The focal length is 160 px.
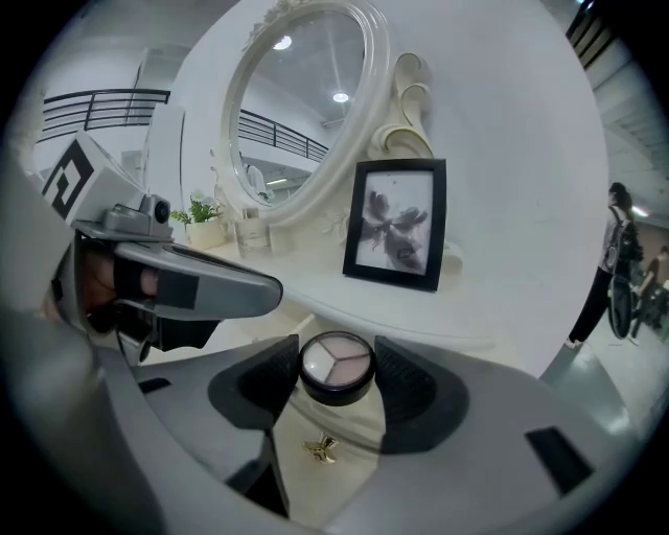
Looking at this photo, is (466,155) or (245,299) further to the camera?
(466,155)

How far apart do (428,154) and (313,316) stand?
0.245 meters

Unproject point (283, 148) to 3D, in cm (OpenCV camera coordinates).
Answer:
(-140.0, -302.6, 350.6)

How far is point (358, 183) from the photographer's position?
0.197 meters

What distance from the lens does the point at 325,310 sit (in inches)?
5.80

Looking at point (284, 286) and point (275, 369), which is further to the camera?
point (284, 286)

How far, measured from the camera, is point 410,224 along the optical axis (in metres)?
0.171

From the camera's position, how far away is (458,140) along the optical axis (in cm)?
15.4

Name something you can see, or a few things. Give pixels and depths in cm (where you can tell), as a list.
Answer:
- round black eyeshadow compact (338, 365): 8.3 cm
- gold drawer knob (322, 450)

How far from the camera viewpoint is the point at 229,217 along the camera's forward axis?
1.419ft

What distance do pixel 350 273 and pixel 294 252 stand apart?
0.553 ft

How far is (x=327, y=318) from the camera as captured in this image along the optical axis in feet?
0.489

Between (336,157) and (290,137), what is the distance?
465.2cm

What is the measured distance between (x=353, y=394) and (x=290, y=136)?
4912mm

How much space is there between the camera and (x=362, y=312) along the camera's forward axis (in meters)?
0.140

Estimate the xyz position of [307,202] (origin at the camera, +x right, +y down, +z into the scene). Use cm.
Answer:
(-5.1, -10.8, 26.3)

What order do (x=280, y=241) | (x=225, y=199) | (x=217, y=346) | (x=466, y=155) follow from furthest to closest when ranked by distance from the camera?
(x=225, y=199) > (x=280, y=241) > (x=217, y=346) > (x=466, y=155)

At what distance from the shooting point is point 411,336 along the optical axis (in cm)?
11.1
